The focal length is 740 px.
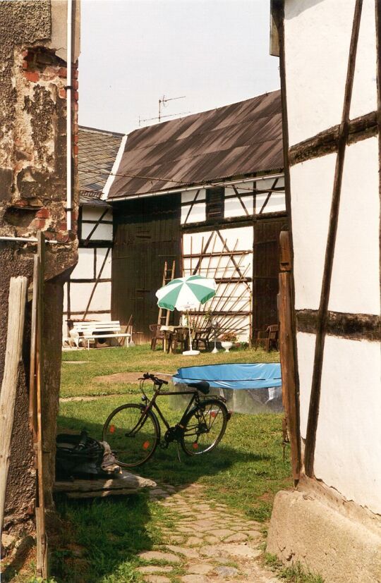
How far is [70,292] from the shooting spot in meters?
24.7

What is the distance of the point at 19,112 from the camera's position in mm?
5480

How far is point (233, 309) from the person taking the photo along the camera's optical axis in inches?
833

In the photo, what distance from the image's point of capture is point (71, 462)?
21.9 feet

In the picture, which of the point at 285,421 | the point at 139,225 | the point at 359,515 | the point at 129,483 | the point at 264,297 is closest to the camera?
the point at 359,515

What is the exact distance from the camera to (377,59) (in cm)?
427

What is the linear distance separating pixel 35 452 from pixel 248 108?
19.9m

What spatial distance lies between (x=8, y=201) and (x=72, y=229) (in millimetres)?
539

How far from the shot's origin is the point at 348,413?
15.4 feet

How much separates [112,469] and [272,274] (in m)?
14.0

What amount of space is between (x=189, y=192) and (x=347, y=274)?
1827 centimetres

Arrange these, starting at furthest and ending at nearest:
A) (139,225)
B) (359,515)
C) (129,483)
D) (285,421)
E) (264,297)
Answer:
(139,225) → (264,297) → (285,421) → (129,483) → (359,515)

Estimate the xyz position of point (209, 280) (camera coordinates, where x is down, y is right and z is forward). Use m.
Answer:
(-0.24, 0.44, 16.89)

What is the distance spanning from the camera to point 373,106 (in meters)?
4.35

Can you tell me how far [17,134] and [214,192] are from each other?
1655 cm

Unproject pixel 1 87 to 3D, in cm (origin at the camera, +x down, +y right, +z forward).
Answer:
(-150, -139, 542)

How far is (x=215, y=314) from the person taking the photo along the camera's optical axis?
21.6 metres

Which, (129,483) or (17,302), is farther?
(129,483)

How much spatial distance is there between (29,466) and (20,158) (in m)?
2.27

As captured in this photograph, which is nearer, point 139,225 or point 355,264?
point 355,264

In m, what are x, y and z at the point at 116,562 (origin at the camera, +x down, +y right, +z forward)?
(1.97, -0.53, 5.34)

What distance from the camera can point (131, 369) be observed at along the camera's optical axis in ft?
57.0

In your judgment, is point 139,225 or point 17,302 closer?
point 17,302
